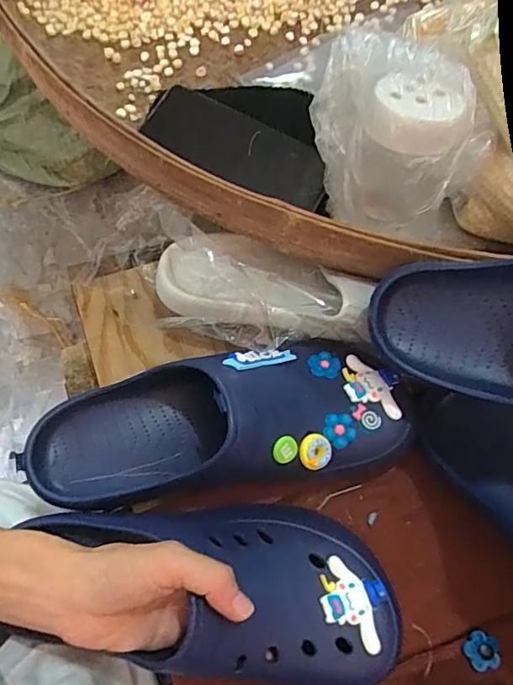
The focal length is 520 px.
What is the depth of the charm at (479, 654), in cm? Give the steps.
Edges: (480, 629), (480, 673)
Actual span ≈ 3.2 cm
Span in the image = 673 - 629 = 44 px
Distance from the camera = focal length × actual span / span in the image = 520 × 3.2 / 44 = 37.8 cm
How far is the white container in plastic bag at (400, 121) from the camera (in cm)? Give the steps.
Edges: (395, 33), (395, 236)
Actual span ≈ 14.9 cm
Span in the image = 236 - 33 = 203 px
Distance from the camera = focal length × actual span / span in the image = 520 × 14.9 / 203 = 38.2 cm
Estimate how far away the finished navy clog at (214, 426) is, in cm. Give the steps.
Edges: (12, 455), (403, 401)
Actual span ≈ 29.5 cm
Span in the image = √((403 - 12)² + (455 - 401)²) = 395 px
Distance from the camera = focal length × actual span / span in the image = 520 × 29.5 / 395 = 38.8 cm
